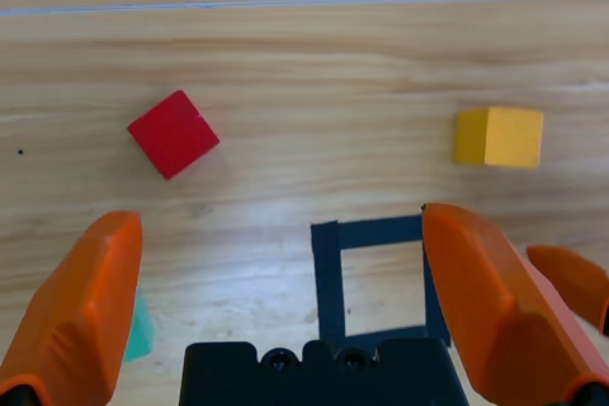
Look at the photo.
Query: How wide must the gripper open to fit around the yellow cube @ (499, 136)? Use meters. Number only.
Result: 0.039
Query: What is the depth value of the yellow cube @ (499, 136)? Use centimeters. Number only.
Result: 32.6
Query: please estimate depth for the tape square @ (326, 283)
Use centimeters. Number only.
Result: 35.6
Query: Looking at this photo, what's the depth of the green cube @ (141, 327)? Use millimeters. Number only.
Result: 303
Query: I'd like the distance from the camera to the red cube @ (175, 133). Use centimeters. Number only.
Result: 29.6
